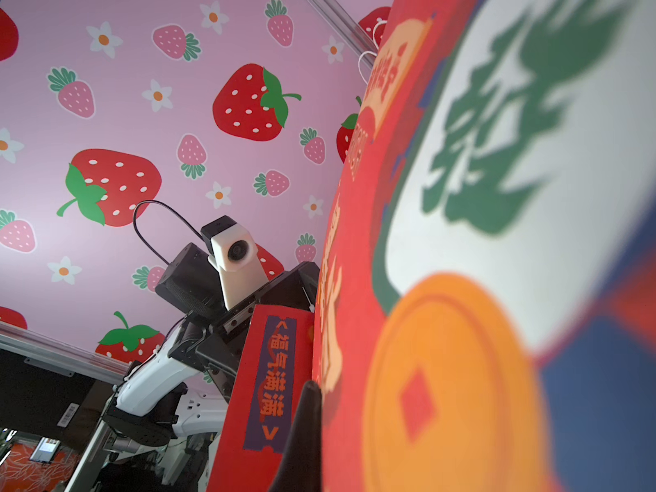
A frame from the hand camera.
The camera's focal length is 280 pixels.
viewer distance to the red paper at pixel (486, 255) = 4.3 cm
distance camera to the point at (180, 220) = 69.1 cm
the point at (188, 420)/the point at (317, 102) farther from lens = The point at (317, 102)
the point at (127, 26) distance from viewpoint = 57.4 cm
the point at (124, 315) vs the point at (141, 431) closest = The point at (141, 431)
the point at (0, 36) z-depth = 51.2 cm
